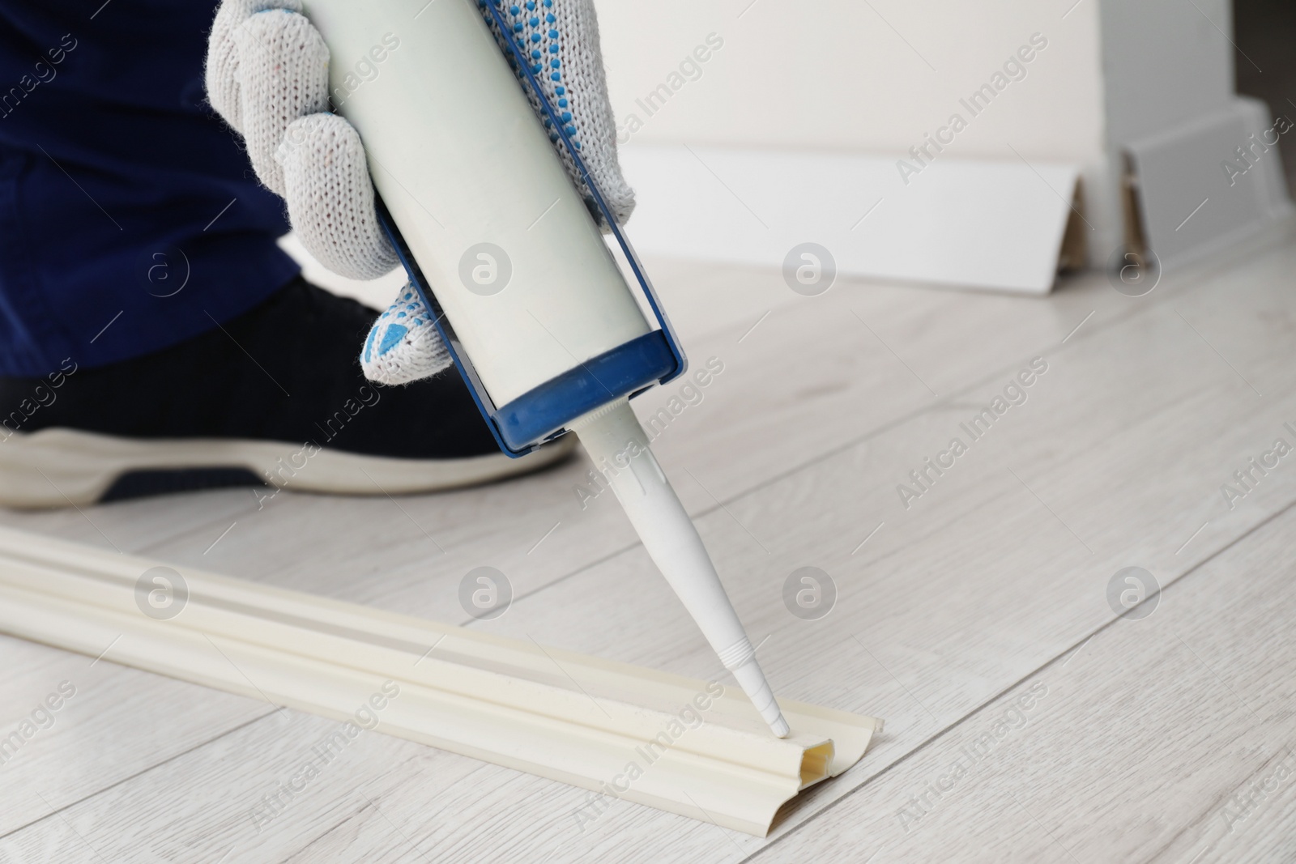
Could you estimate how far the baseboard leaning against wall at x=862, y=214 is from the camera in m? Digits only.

0.941

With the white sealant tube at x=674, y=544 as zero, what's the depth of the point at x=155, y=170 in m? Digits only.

0.248

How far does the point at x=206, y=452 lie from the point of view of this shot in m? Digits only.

0.774

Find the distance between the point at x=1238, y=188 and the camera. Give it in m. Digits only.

0.907

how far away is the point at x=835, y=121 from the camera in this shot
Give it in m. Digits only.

0.963

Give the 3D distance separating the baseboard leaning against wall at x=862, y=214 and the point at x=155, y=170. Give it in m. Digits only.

0.384

